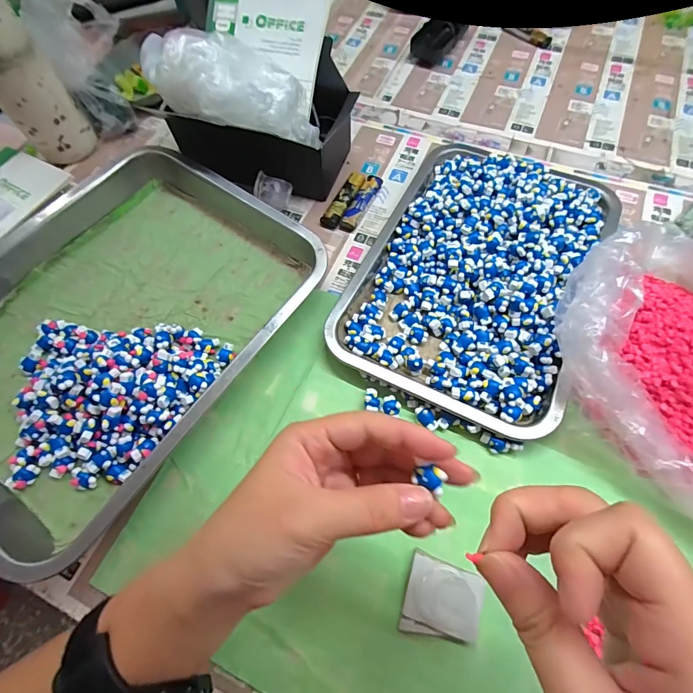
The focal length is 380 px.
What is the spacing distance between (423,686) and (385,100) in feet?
2.042

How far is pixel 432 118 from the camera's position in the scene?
50.5cm

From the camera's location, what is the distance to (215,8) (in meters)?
0.425

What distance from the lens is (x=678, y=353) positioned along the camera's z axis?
0.318 m

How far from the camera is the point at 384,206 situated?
44.2cm

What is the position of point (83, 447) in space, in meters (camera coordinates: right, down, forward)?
(-0.210, 0.080, 0.306)

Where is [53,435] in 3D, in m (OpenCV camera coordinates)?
(-0.243, 0.074, 0.317)

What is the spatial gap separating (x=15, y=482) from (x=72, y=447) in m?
0.051

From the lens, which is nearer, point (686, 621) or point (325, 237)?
point (686, 621)

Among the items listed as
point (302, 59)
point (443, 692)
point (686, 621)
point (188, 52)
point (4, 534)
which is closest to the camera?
point (686, 621)

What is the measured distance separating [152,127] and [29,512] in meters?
0.454

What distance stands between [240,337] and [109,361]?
0.112m

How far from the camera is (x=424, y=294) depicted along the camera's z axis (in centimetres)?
36.1

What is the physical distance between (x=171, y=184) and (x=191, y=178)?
0.126ft

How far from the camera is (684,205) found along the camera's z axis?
0.420m

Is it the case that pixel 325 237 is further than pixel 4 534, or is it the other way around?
pixel 325 237

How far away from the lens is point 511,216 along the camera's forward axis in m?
0.375

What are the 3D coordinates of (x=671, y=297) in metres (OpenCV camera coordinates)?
(0.290, -0.044, 0.343)

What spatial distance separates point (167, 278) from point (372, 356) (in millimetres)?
236

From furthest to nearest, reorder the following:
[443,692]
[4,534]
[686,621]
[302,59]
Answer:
1. [302,59]
2. [4,534]
3. [443,692]
4. [686,621]

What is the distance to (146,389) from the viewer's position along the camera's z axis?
307 millimetres

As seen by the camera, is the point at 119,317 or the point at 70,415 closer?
the point at 70,415

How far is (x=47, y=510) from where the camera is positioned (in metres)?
0.311
